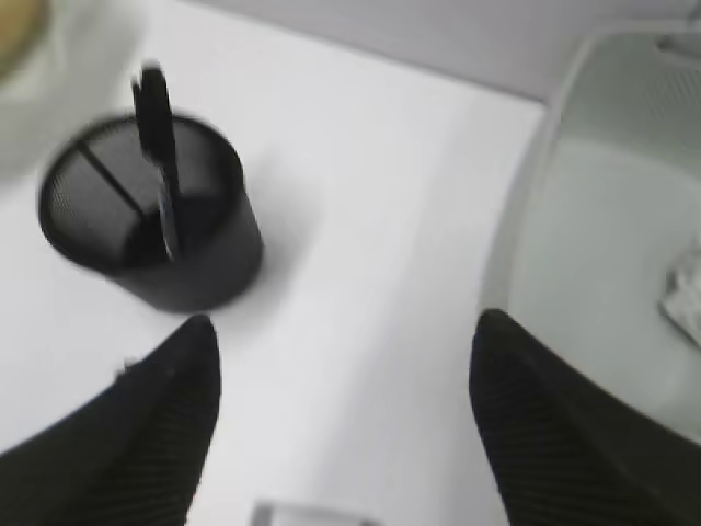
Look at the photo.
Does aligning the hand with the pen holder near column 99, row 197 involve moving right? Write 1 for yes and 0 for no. 0
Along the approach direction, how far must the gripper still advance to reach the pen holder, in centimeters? about 13.8 centimetres
